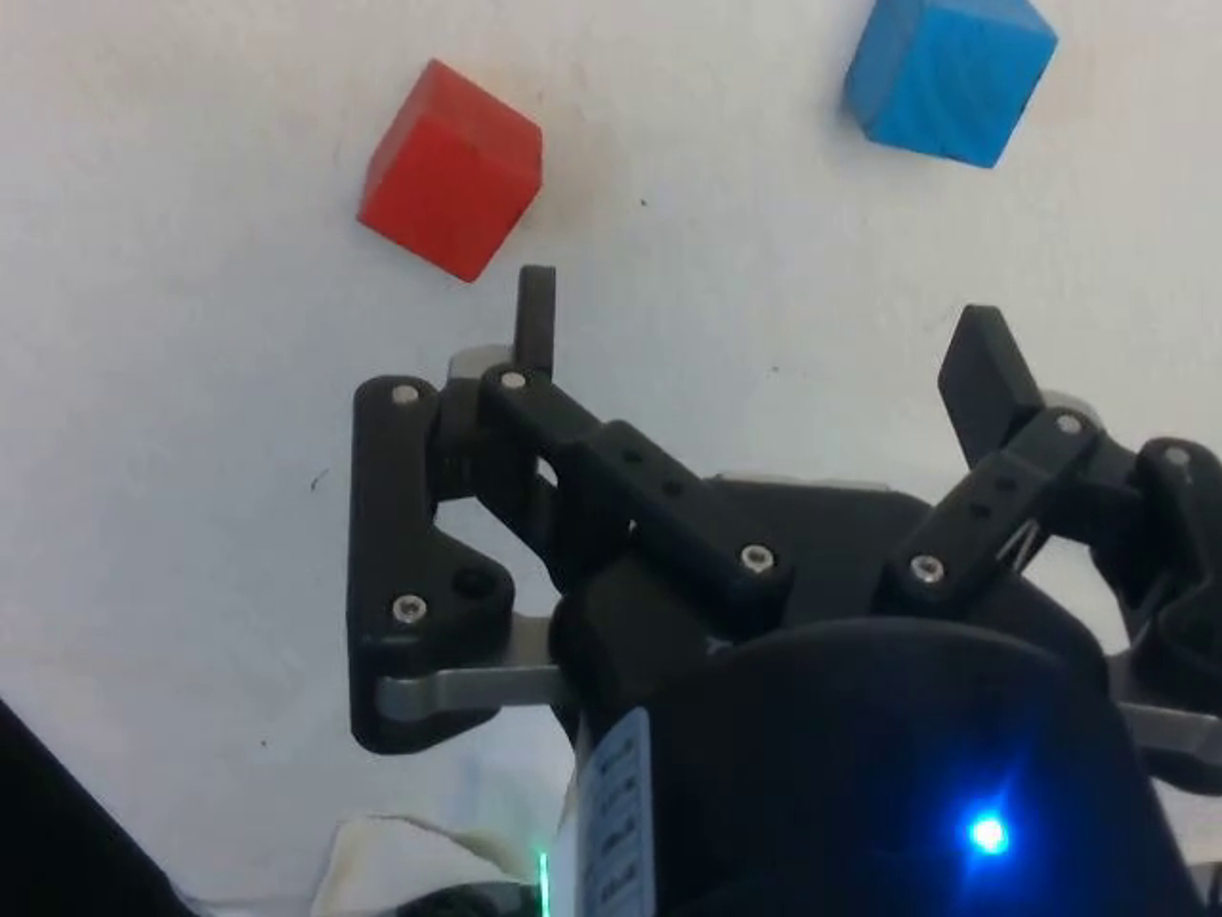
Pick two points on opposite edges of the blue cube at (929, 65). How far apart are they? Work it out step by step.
Actual span: about 6.6 cm
Opposite edges: (857, 49), (1034, 90)
Span in the image = sqrt((1034 - 857)^2 + (90 - 49)^2) = 182 px
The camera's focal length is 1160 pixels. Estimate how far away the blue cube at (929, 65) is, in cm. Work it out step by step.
Distance = focal length * actual span / span in the image = 1160 * 6.6 / 182 = 42.1 cm
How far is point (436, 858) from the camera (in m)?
0.741
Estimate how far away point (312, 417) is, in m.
0.535
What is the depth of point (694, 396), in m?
0.534
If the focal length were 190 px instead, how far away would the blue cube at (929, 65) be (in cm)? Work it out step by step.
Distance = focal length * actual span / span in the image = 190 * 6.6 / 182 = 6.9 cm
